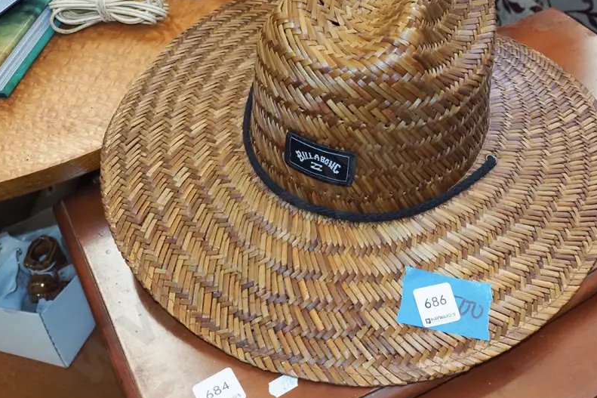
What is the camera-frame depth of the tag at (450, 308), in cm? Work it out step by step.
Edges: (401, 293), (489, 311)
Real size across the line of sight ≈ 6.5 cm
Size in the image = sqrt((489 - 401)^2 + (311 - 293)^2) = 90 px
Focal length ≈ 710 px
Distance = focal length * real size / size in the image = 710 * 6.5 / 90 = 51.3 cm
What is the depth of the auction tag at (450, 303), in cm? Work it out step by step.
Edges: (401, 294), (489, 313)
Real size across the line of sight ≈ 6.5 cm
Size in the image = sqrt((489 - 401)^2 + (313 - 294)^2) = 90 px
Distance = focal length * real size / size in the image = 710 * 6.5 / 90 = 51.3 cm
